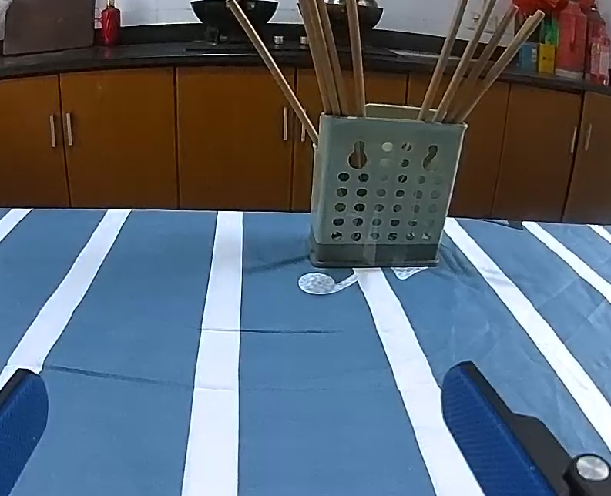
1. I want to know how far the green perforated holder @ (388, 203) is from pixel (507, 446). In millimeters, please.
357 mm
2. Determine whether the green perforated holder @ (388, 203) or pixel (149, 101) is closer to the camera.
The green perforated holder @ (388, 203)
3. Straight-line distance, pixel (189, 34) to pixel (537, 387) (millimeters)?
1913 mm
